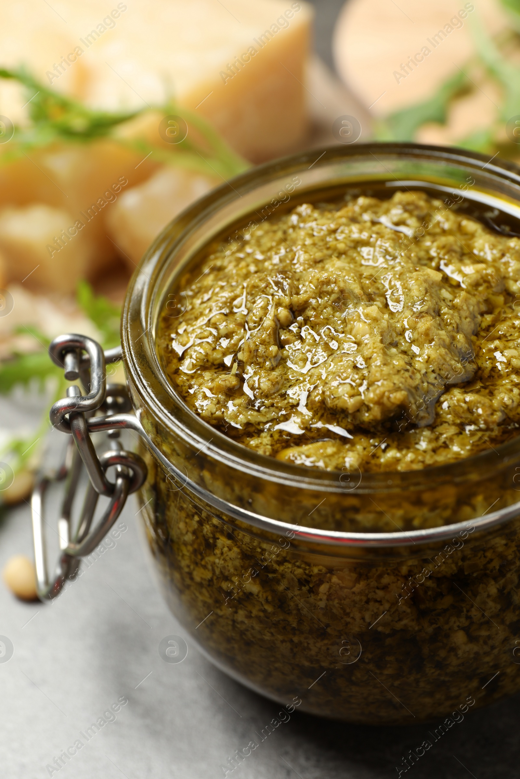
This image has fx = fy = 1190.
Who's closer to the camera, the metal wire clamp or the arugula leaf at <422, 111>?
The metal wire clamp.
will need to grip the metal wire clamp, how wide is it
0.8 inches.
